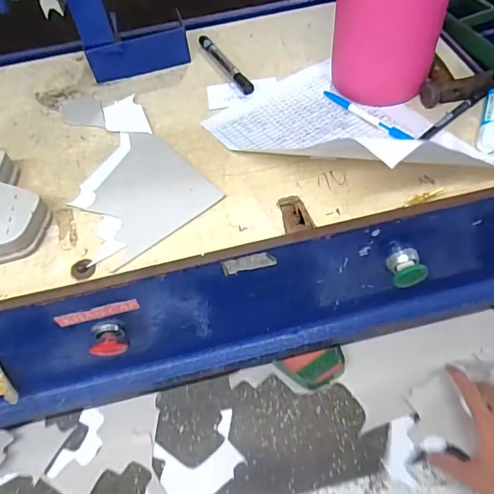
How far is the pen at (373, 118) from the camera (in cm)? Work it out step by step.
Opposite edges: (323, 91), (408, 139)
Actual size parallel to the image plane ≈ 11.6 cm
Apparent size = √((408 - 323)² + (139 - 91)²) = 98 px
Focal length ≈ 440 px
Distance = focal length · actual size / apparent size = 440 · 11.6 / 98 = 52.1 cm
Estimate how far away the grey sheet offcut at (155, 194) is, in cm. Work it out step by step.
Opposite edges: (111, 271), (223, 194)
Actual size parallel to the image plane ≈ 14.8 cm
Apparent size = √((223 - 111)² + (271 - 194)²) = 136 px
Distance = focal length · actual size / apparent size = 440 · 14.8 / 136 = 47.9 cm
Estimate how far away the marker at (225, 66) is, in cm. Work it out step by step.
Opposite edges: (200, 36), (252, 93)
Actual size parallel to the image plane ≈ 10.6 cm
Apparent size = √((252 - 200)² + (93 - 36)²) = 77 px
Distance = focal length · actual size / apparent size = 440 · 10.6 / 77 = 60.6 cm
